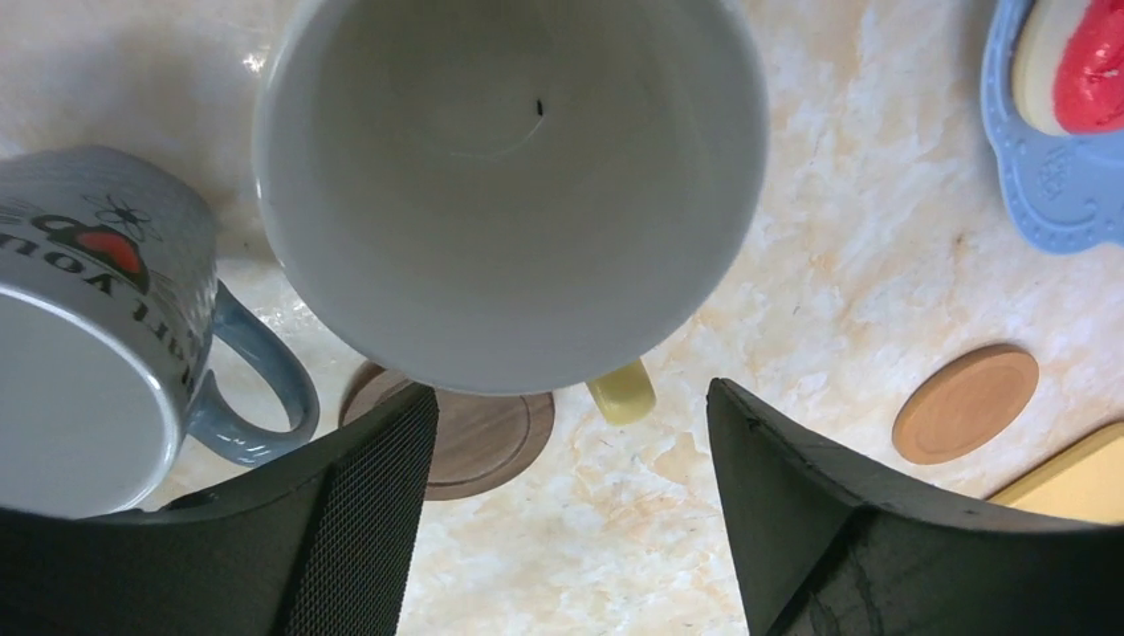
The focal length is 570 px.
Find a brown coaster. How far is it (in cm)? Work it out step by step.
Pixel: (969, 400)
Opposite edges: (900, 453), (1030, 355)
Size in pixels = √((1030 - 900)² + (453 - 355)²) = 163 px
Real size ≈ 8.9 cm
Distance = focal length × real size / size in pixels = 570 × 8.9 / 163 = 31.1 cm
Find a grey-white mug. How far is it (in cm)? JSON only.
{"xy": [118, 304], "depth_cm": 10.5}
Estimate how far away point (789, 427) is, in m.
0.109
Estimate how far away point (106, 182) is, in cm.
13.1
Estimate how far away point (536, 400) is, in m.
0.246
